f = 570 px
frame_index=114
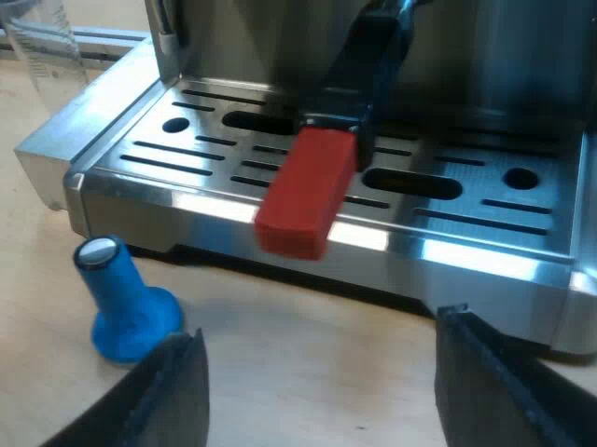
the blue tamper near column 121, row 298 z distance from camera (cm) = 29.6
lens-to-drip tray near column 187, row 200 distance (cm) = 33.2
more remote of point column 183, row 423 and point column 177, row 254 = point column 177, row 254
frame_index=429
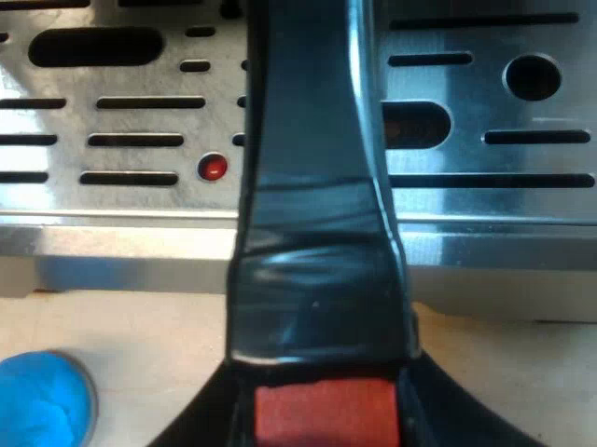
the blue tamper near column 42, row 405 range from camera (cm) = 20.2
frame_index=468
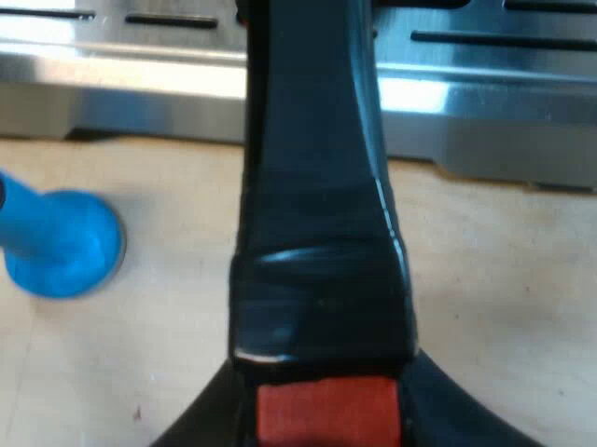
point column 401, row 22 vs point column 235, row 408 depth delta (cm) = 13.9
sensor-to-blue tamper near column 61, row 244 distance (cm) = 22.2
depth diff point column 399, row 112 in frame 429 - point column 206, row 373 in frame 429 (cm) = -3.4
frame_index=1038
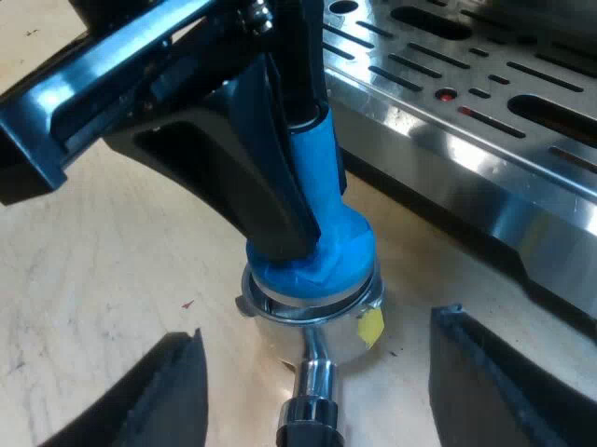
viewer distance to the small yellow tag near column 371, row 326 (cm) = 23.4
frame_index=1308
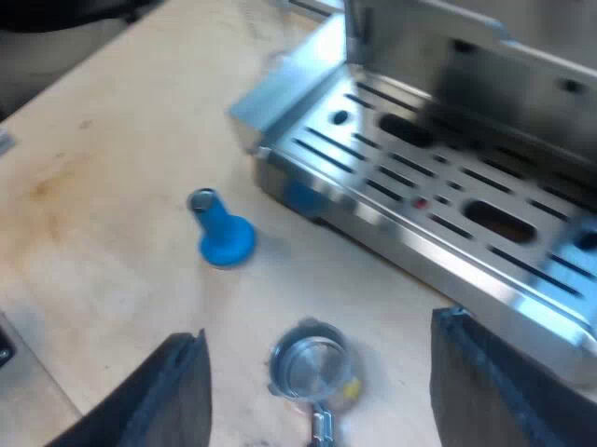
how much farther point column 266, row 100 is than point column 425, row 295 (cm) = 8.7
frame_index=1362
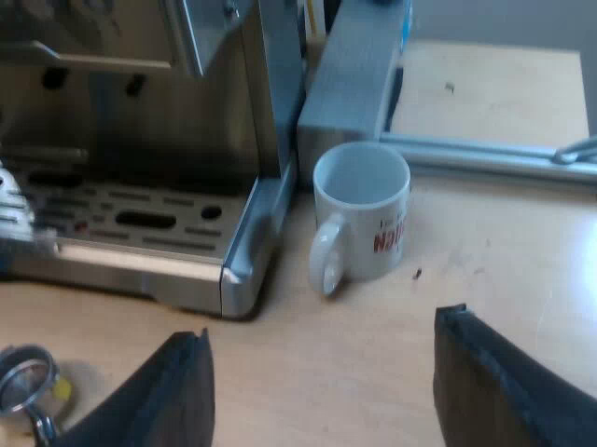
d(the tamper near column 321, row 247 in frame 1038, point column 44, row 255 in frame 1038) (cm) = 19.3
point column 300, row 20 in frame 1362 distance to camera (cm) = 59.5
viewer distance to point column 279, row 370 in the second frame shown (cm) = 8.0
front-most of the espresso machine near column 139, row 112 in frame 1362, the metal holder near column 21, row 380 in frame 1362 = metal holder
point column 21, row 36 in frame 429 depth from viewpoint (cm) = 23.7
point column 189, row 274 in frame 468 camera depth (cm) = 25.4
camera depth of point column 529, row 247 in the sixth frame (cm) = 53.7
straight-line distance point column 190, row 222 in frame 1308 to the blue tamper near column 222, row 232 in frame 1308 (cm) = 7.1
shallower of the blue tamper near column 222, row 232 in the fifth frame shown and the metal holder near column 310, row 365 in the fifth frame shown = metal holder
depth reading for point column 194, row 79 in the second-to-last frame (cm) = 64.7
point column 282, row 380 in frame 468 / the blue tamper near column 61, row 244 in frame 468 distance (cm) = 17.2
